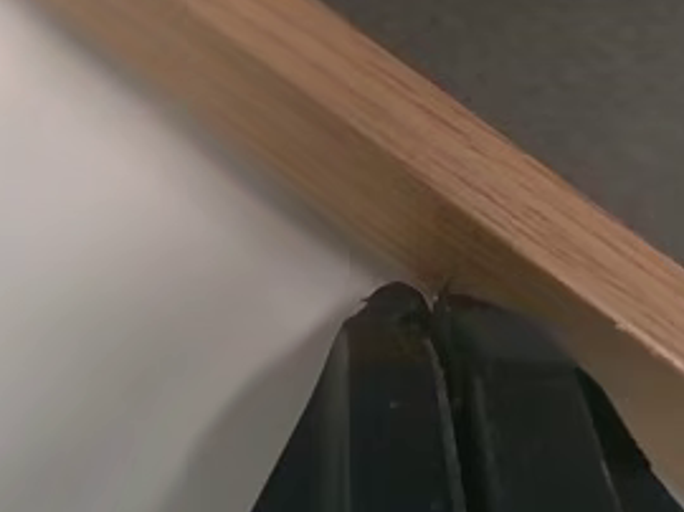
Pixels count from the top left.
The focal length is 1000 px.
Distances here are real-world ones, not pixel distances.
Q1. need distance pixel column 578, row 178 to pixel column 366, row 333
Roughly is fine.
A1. 3 cm

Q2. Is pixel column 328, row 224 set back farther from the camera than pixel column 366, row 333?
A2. yep

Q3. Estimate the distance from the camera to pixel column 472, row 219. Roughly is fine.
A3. 9 cm

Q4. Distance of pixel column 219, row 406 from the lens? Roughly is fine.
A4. 11 cm

